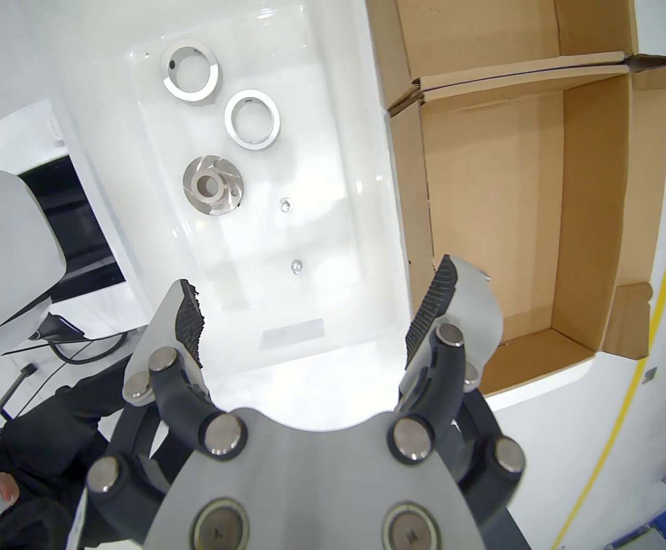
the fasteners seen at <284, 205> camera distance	258 mm.
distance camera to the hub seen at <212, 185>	232 mm.
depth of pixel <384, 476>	51 mm.
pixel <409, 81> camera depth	176 mm.
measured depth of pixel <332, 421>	361 mm.
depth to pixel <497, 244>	292 mm.
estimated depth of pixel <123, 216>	249 mm.
